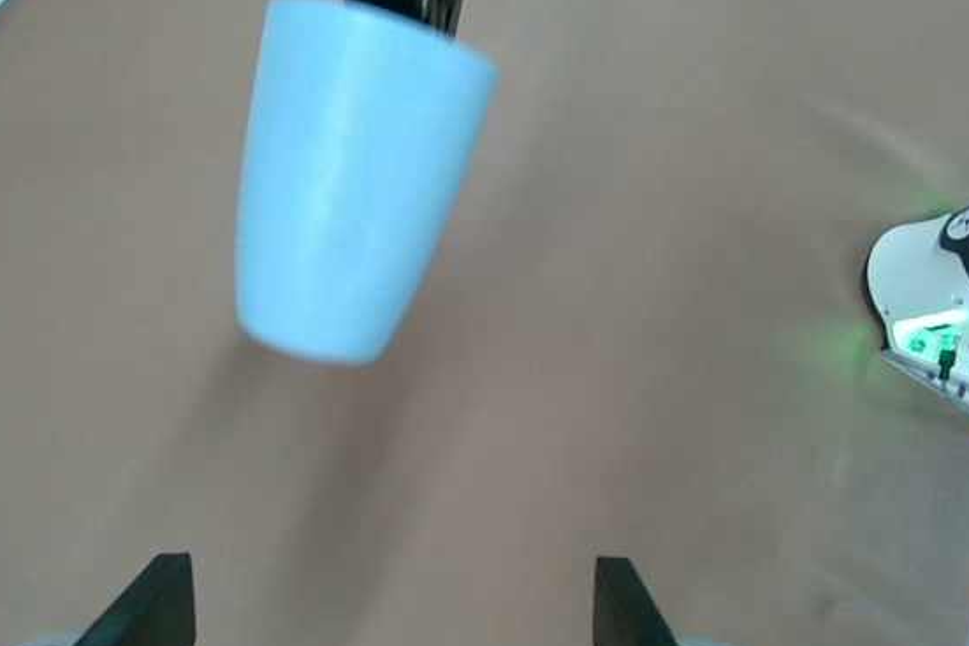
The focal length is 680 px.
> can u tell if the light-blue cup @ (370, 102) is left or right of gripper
Left.
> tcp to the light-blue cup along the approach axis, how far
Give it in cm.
6.4 cm.
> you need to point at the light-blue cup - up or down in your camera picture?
Up.
